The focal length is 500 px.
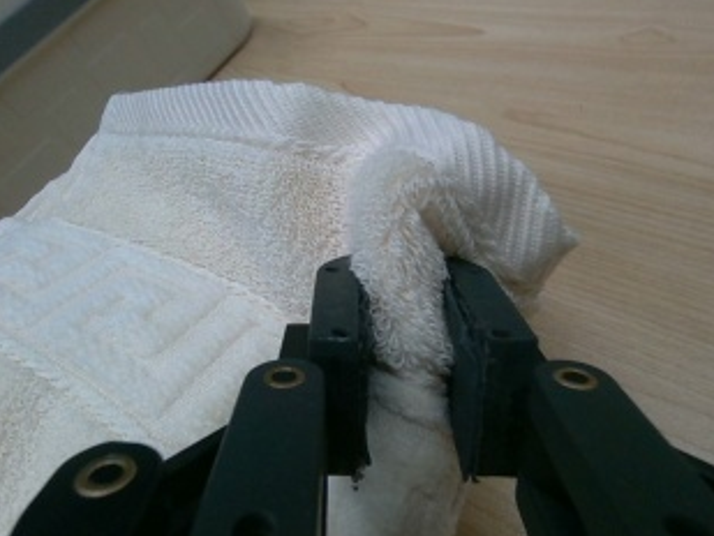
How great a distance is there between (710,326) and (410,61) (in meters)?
0.180

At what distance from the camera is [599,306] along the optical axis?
15.4 cm

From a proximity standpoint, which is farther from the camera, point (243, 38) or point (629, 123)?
point (243, 38)

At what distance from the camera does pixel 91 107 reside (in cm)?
24.7

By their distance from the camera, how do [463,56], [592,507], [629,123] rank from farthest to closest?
1. [463,56]
2. [629,123]
3. [592,507]

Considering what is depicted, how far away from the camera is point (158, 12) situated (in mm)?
257

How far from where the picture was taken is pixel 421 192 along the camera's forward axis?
8.5 centimetres

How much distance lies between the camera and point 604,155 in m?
0.184

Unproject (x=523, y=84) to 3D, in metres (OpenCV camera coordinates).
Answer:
(0.073, -0.080, 0.218)

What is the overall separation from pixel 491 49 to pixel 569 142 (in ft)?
0.244

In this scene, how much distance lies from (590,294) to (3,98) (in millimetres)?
246

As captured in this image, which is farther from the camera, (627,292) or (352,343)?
(627,292)

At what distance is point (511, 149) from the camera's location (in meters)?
0.200

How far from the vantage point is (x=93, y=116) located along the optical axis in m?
0.250

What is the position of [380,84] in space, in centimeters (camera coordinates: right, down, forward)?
(1.2, -9.1, 24.9)

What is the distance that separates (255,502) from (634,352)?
0.129 m

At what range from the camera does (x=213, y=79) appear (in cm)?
30.1

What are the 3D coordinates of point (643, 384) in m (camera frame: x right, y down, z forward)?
(0.079, 0.032, 0.138)

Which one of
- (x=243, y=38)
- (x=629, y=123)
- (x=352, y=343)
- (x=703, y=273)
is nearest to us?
(x=352, y=343)

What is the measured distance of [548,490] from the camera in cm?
6.7

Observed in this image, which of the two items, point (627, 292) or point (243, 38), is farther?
point (243, 38)

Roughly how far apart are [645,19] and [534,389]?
0.719 feet

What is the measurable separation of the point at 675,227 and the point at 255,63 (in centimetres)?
23.9
